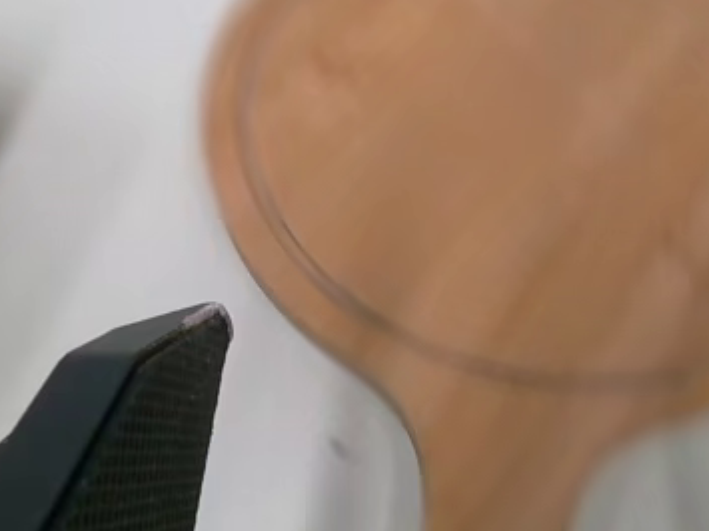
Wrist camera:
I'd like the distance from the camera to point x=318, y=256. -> 19.9 cm
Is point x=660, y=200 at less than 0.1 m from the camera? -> no
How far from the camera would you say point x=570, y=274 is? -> 19.4 cm
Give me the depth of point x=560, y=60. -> 22.9 cm
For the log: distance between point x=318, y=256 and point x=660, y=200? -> 9.2 cm
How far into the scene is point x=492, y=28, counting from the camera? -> 23.6 cm
